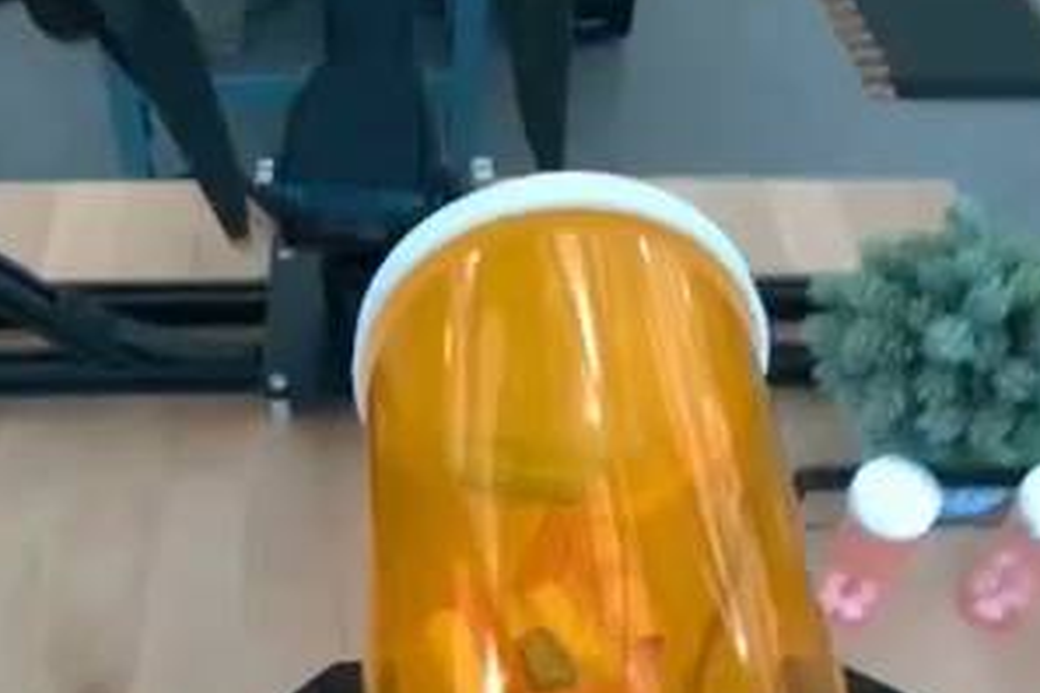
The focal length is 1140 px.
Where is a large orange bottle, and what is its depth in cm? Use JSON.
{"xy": [597, 614], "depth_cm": 8.6}
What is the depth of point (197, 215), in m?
0.726
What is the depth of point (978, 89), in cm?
241.1
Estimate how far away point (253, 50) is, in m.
2.008
